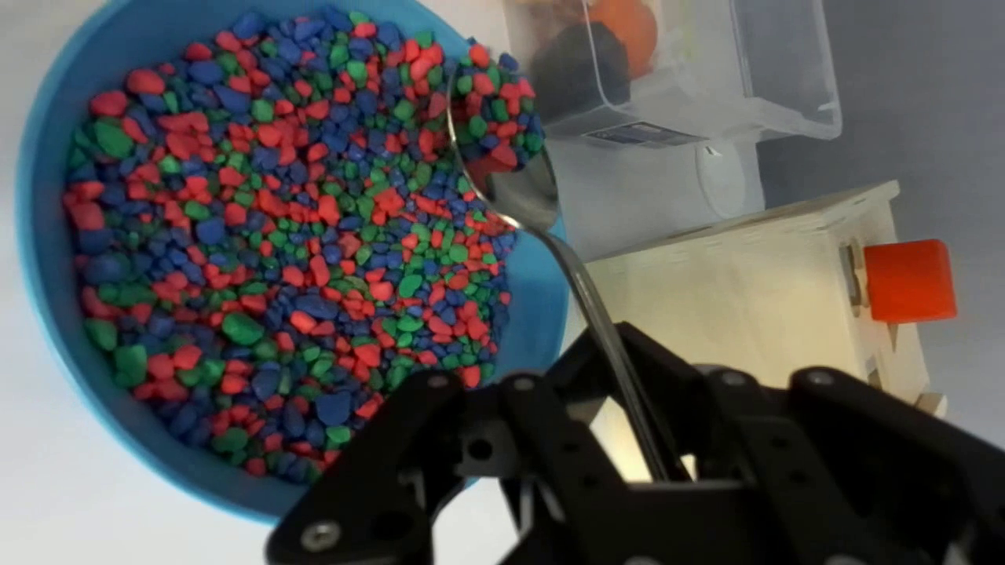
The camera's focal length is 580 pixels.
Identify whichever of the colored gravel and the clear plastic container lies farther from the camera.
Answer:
The farther one is the clear plastic container.
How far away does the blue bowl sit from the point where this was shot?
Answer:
14.8 centimetres or so.
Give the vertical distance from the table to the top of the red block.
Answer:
Its top is 15.3 centimetres up.
